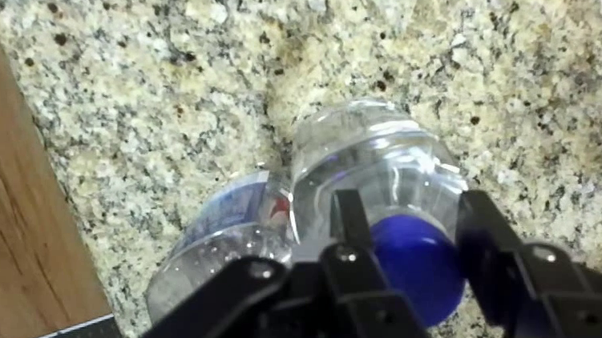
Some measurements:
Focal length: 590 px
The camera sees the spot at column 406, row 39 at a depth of 33.6 centimetres.
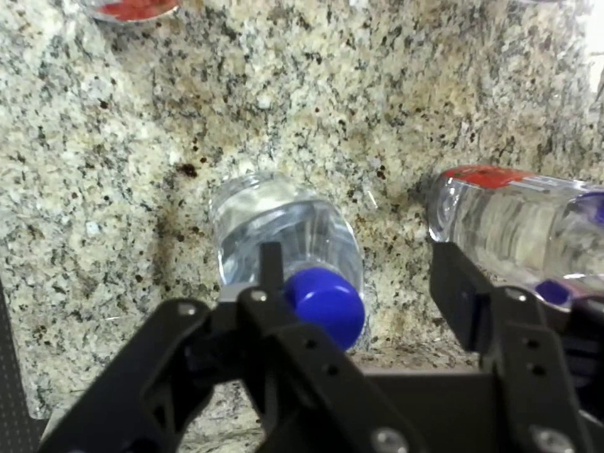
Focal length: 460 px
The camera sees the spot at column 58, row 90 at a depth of 28.3 centimetres.
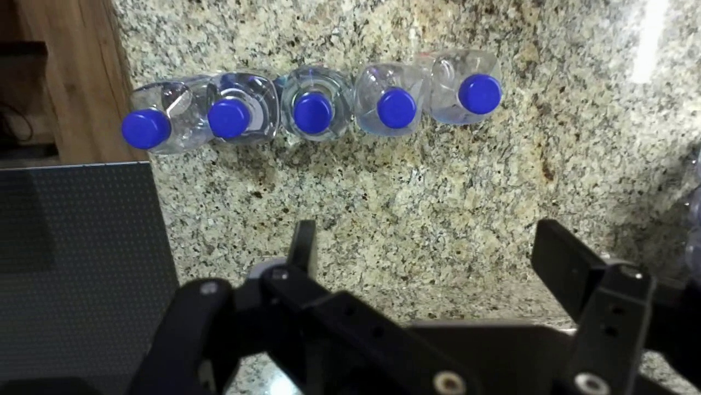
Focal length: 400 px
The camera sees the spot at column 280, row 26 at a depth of 45.4 centimetres.
